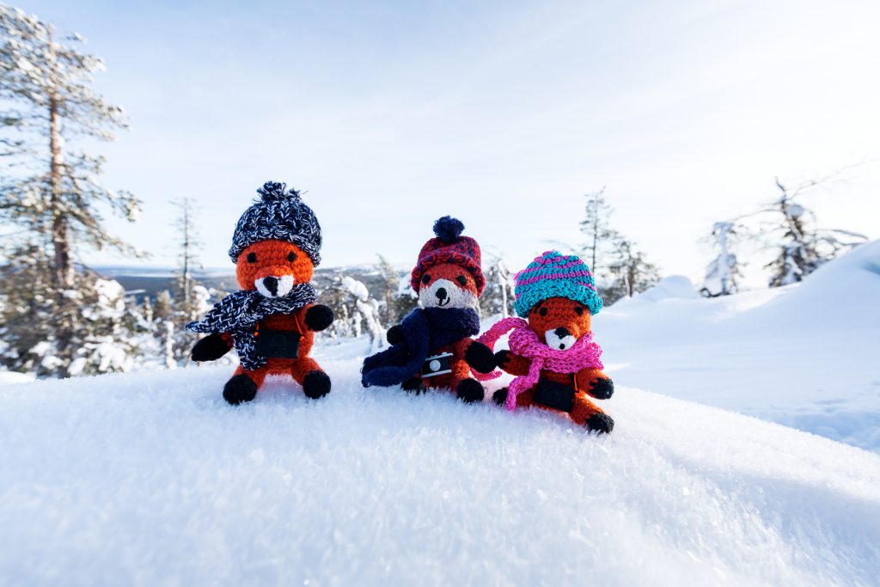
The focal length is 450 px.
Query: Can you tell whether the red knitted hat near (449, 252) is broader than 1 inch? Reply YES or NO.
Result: YES
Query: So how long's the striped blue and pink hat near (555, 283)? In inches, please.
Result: 2 inches
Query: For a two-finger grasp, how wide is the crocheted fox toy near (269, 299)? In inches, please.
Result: 4 inches
